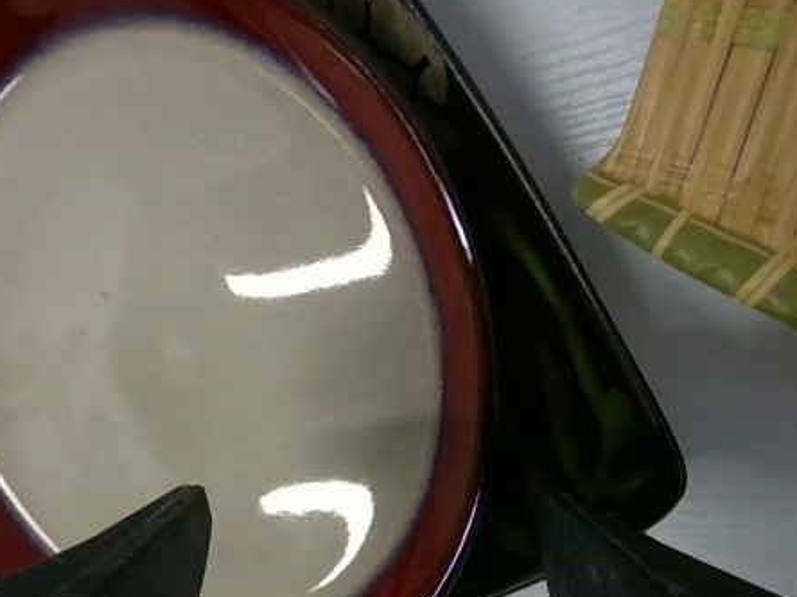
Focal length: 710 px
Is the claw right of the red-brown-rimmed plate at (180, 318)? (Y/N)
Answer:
Y.
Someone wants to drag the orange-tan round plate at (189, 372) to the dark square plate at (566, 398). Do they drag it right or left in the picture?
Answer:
right
